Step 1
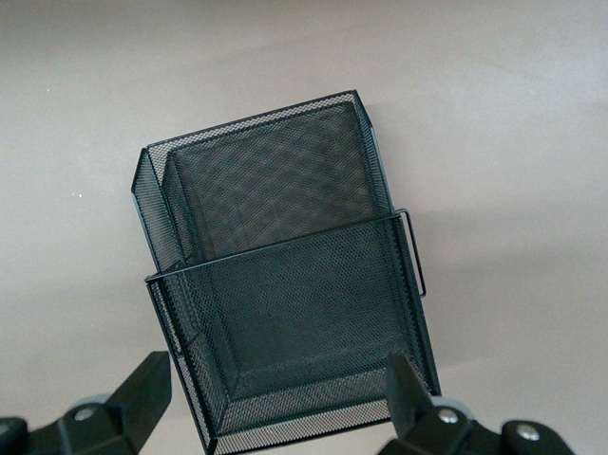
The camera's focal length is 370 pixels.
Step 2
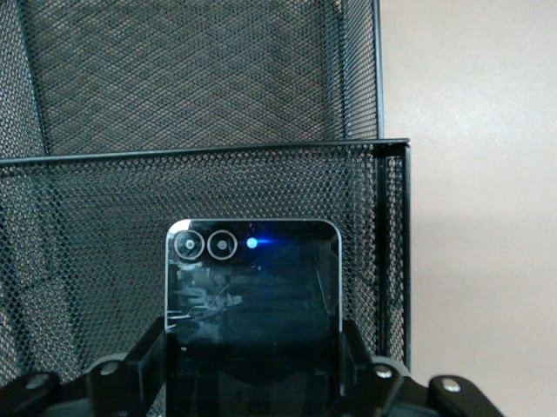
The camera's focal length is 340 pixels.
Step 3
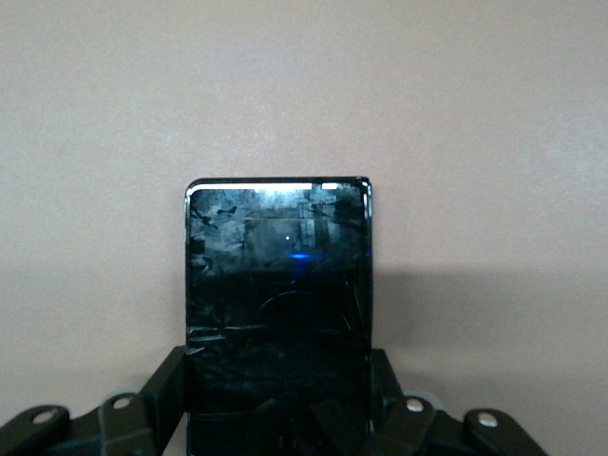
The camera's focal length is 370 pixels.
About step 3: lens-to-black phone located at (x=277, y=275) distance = 13.9 cm.
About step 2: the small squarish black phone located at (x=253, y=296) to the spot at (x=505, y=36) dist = 32.4 cm.
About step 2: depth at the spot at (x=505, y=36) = 29.6 cm.
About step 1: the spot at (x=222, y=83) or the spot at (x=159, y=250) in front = The spot at (x=159, y=250).
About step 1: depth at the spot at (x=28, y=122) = 47.7 cm.
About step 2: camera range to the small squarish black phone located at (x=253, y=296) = 14.0 cm.
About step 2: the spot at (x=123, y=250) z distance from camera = 29.0 cm.
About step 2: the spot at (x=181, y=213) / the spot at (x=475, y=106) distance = 28.0 cm.
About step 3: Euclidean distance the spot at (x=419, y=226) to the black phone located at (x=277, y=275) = 6.2 cm.
